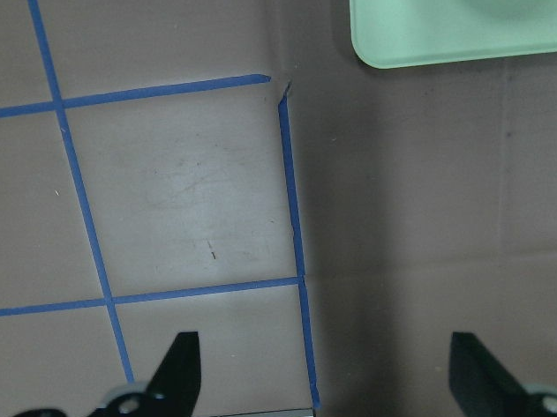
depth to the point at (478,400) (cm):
11
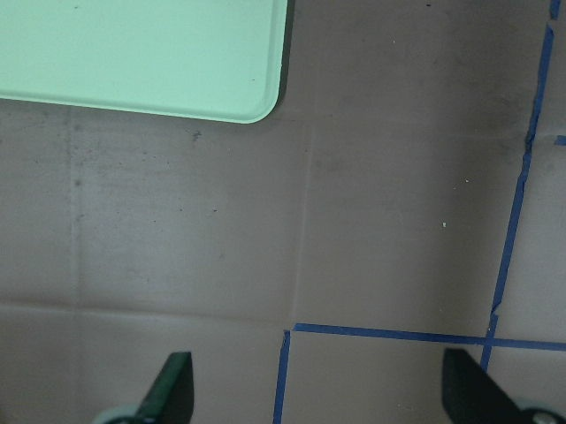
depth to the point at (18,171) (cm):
43
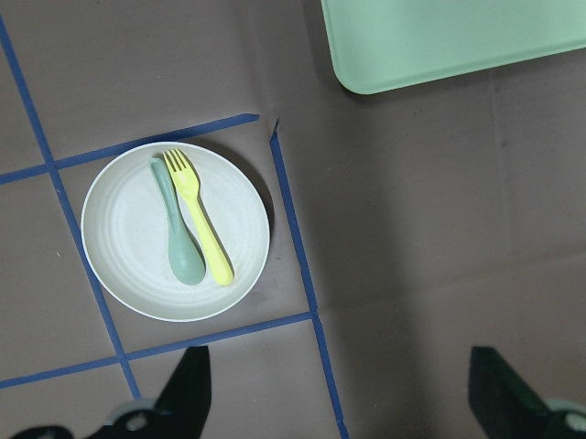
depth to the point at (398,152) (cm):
48
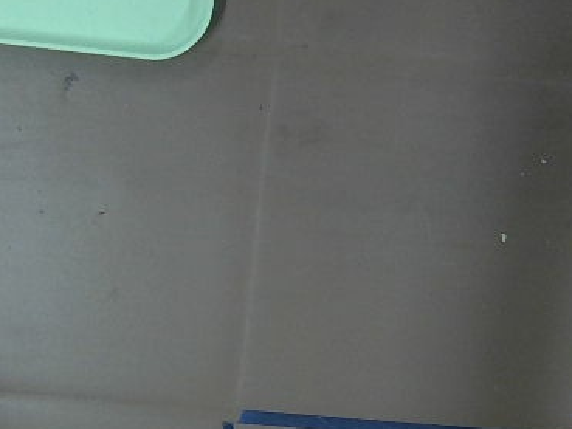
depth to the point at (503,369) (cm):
48
